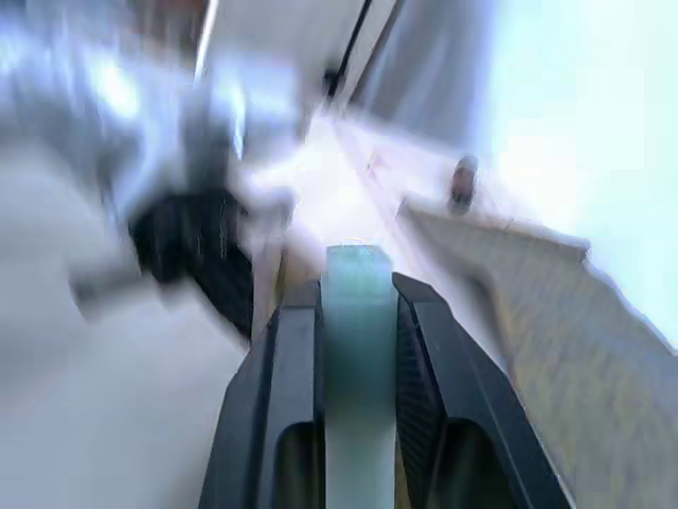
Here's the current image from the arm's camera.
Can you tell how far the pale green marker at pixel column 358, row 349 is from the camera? 8.4 centimeters.
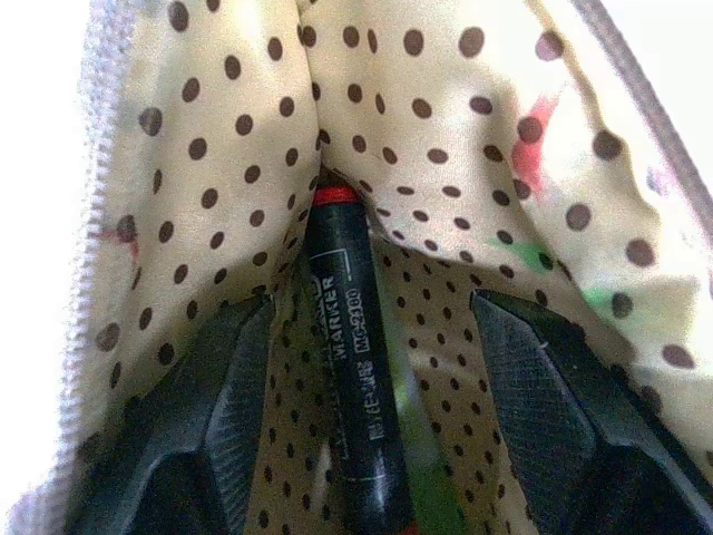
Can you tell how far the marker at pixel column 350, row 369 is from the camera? 13.1 centimeters.
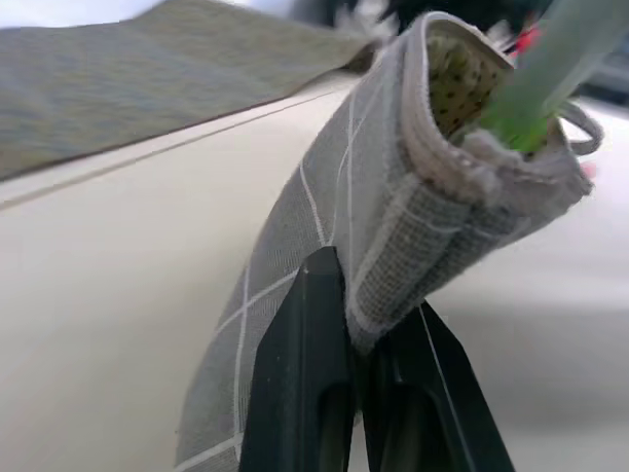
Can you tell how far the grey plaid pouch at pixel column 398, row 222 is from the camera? 5.5 centimeters.
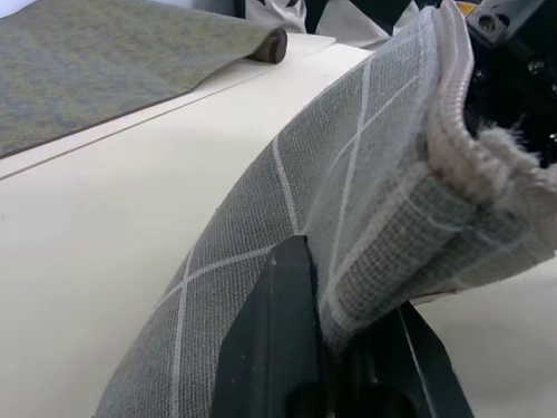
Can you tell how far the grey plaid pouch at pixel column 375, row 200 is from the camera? 6.0 centimeters.
